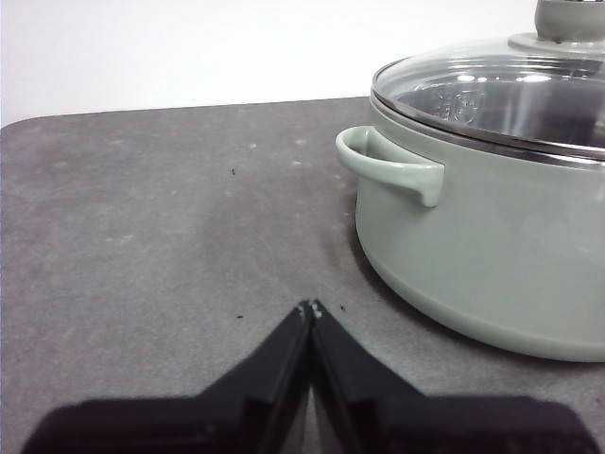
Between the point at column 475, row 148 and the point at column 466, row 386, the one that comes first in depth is the point at column 475, row 148.
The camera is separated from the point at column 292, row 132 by 631 millimetres.
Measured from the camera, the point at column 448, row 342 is 281 millimetres away.
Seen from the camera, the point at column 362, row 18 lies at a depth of 738 millimetres.
